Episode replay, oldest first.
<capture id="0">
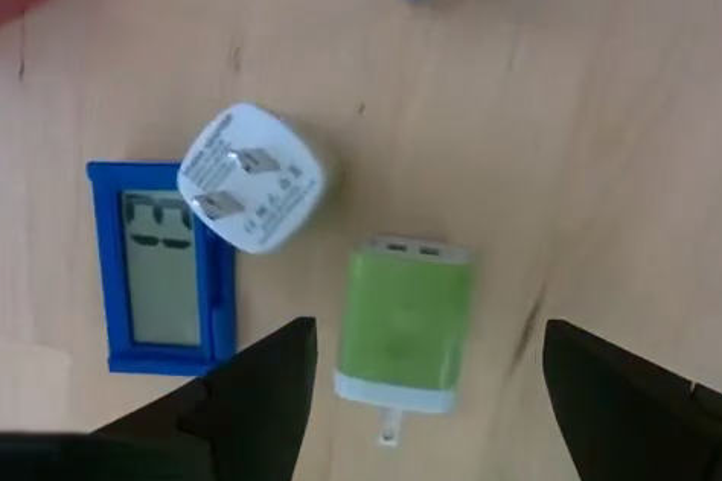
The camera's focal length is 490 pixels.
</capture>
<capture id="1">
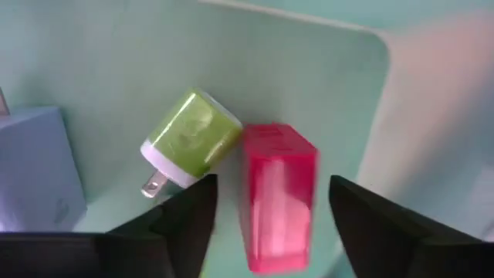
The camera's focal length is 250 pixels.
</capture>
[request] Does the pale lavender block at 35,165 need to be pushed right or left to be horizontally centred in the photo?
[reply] Right.
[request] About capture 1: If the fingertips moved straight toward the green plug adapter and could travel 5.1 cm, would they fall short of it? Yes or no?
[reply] No.
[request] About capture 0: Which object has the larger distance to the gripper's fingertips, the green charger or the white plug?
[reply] The white plug.
